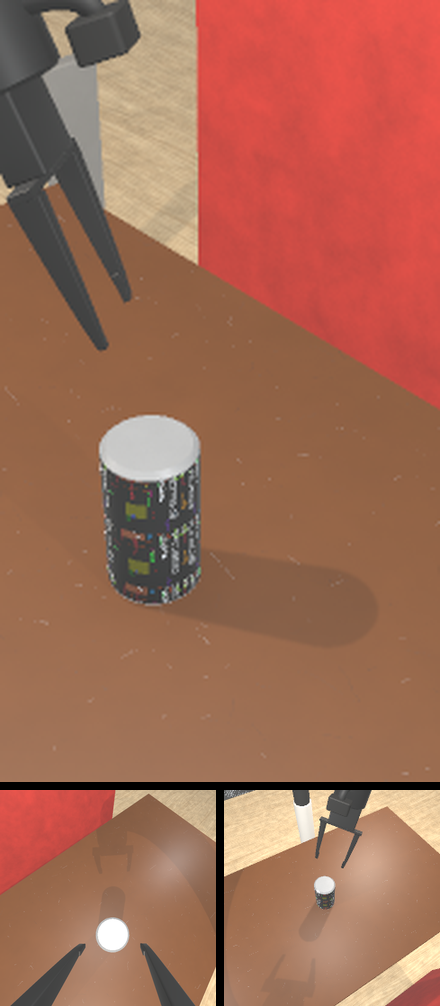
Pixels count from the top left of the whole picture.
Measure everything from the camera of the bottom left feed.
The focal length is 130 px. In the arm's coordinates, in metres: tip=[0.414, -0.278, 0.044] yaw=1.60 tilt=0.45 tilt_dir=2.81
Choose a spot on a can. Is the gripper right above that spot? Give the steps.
Can: pixel (112, 935)
Going straight down, the gripper lands at: (107, 944)
Gap right in the image ≈ 0.009 m
Gap up in the image ≈ 0.018 m
Image right, in the arm's axes = (cos(yaw), sin(yaw)) = (cos(1.60), sin(1.60)) = (-0.029, 1.000)
Image up, in the arm's axes = (-sin(yaw), cos(yaw)) = (-1.000, -0.029)
Move = gap right × image right + gap up × image up = 0.009 × (-0.029, 1.000) + 0.018 × (-1.000, -0.029) = (-0.018, 0.008) m
Target = tip + move = (0.414, -0.278) + (-0.018, 0.008) = (0.396, -0.270) m
Distance to move = √((-0.018)² + 0.008²) = 0.01970 m
Lined up (within 0.02 m)? 0.01970 < 0.02, so yes
